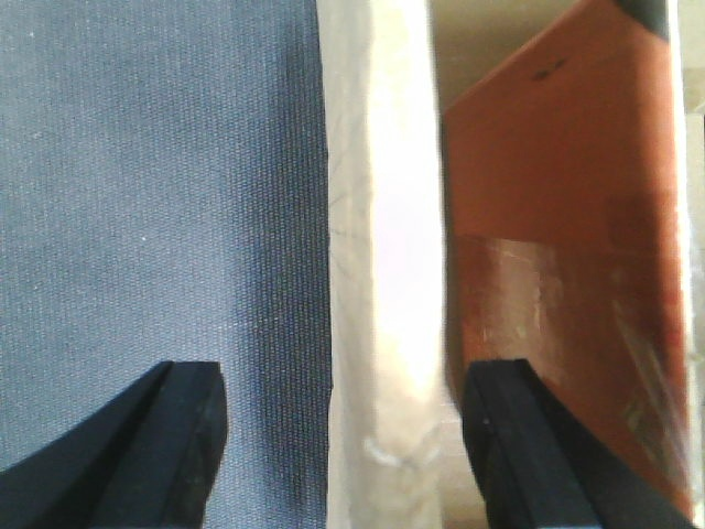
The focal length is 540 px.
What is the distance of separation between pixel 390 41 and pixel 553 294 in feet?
0.25

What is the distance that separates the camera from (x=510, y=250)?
0.517 ft

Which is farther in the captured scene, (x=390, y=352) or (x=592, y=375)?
(x=592, y=375)

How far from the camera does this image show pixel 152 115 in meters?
0.24

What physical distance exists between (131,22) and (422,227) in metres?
0.21

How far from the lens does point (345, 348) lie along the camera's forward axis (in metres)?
0.09

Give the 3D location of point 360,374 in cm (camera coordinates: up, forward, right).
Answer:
(-2.1, 8.4, 0.3)

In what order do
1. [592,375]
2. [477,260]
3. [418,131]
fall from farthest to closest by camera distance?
[477,260] → [592,375] → [418,131]

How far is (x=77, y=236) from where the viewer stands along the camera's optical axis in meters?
0.24

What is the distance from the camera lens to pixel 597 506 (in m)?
0.07

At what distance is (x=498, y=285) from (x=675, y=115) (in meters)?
0.09

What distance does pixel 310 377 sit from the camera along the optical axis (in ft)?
0.81

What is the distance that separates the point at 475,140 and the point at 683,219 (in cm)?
10.1

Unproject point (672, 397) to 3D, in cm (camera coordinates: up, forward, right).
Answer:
(-2.5, 8.7, 5.3)

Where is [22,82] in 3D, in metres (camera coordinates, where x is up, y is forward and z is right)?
(0.069, 0.240, -0.139)

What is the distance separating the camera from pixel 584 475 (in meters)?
0.08

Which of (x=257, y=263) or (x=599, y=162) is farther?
(x=257, y=263)

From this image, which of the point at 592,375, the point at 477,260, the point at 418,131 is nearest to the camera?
the point at 418,131

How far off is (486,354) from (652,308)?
0.12 m

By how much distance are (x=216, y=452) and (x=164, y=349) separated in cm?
14.4

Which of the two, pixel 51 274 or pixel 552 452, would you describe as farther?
pixel 51 274

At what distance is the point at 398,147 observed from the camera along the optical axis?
0.257 feet

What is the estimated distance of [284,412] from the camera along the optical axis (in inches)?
9.62
